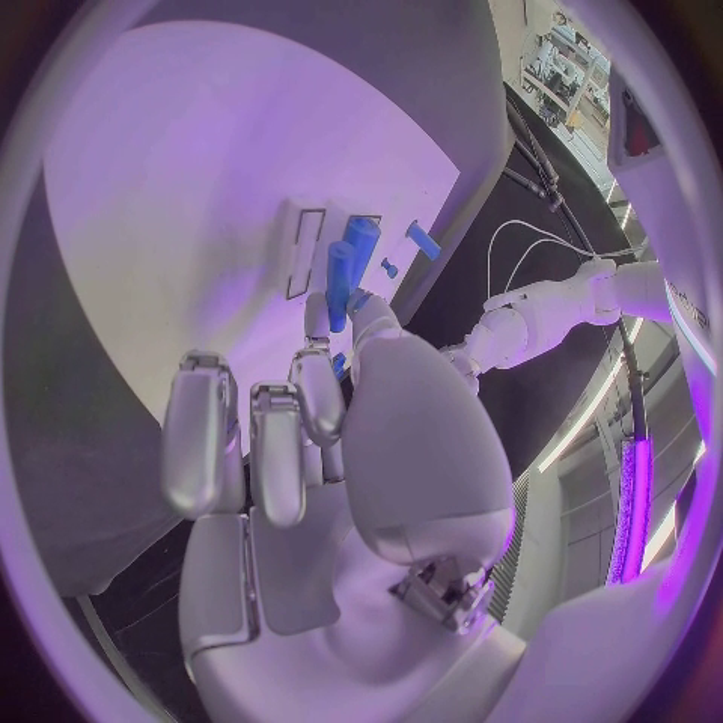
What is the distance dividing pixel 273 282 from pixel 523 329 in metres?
0.379

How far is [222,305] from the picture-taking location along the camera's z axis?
0.360 feet

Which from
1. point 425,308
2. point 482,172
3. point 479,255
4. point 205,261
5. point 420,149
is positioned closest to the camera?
point 205,261

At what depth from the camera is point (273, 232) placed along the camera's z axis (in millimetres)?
106

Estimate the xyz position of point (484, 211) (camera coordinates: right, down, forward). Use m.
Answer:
(0.441, -0.404, 0.534)

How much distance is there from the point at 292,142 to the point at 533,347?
1.354ft

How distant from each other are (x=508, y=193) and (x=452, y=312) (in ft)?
1.360

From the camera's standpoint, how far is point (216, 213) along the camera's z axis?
0.237 feet

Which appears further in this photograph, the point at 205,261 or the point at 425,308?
the point at 425,308

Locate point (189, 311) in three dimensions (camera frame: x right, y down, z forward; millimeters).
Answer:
(-93, -22, 91)

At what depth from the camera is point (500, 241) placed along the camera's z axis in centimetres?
54.1

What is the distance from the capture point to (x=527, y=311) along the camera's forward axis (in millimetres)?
279

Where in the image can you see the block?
(359, 249)

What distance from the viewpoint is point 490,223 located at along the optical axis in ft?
1.767

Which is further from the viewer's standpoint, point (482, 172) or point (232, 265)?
point (482, 172)

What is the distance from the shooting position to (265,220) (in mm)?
97

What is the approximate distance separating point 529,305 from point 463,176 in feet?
0.698

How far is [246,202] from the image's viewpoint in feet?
0.265
